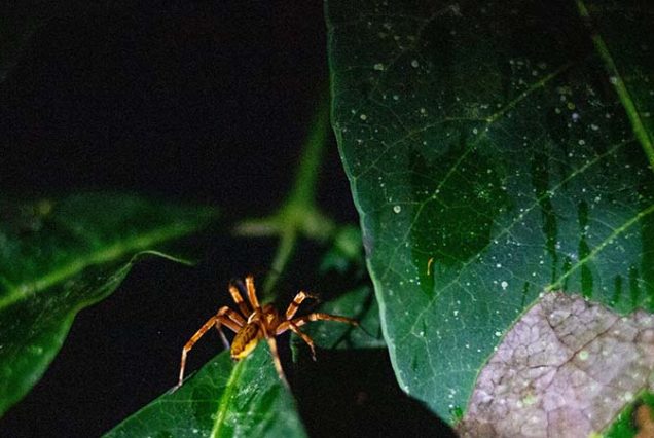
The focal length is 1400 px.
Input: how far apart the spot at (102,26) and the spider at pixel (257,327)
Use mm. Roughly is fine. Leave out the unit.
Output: 55
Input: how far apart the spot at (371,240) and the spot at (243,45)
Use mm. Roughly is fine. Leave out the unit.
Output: 54
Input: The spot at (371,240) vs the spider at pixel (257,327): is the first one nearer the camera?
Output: yes
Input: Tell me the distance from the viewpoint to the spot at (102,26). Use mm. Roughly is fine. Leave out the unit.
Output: 226
